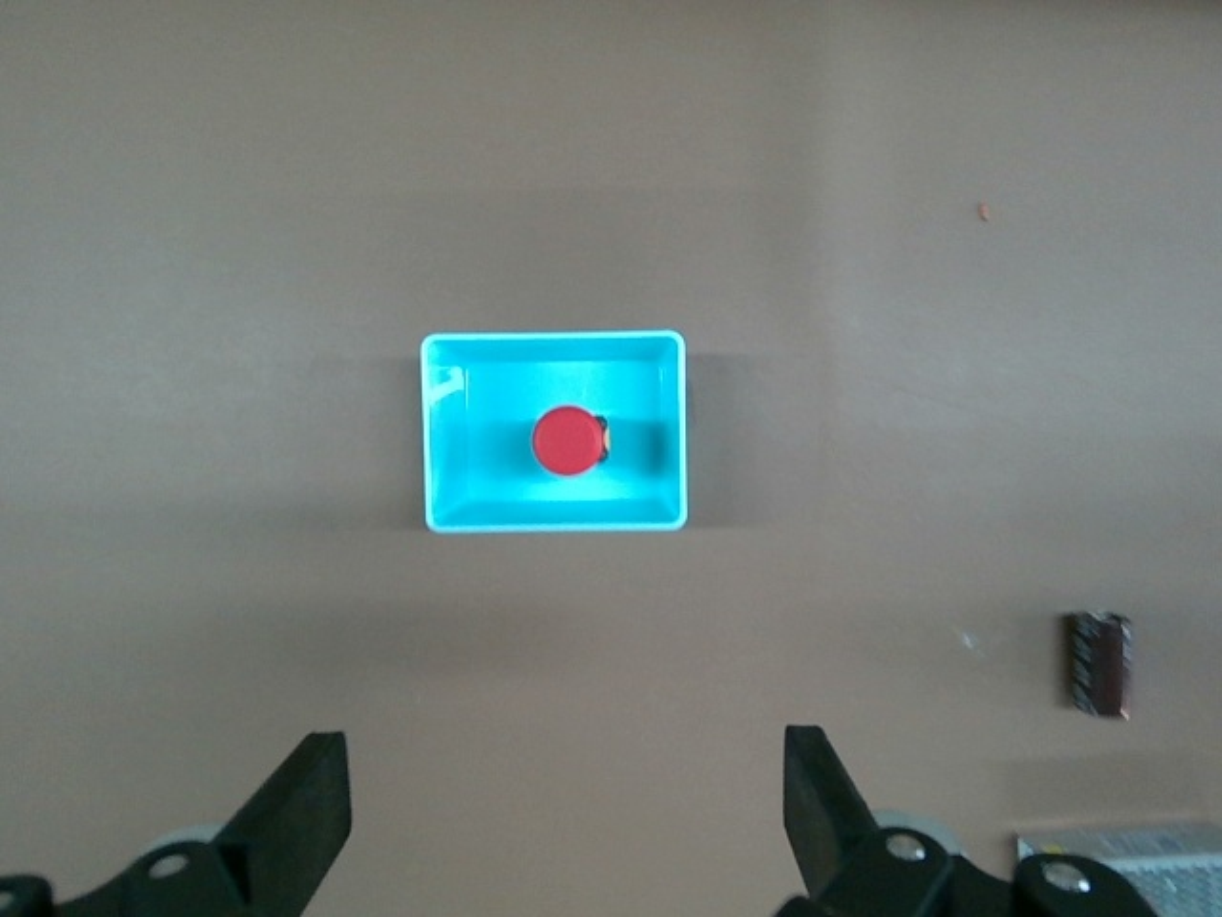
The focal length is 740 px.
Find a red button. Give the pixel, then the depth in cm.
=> 564,438, 41 cm
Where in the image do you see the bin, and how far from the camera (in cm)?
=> 548,341, 44 cm
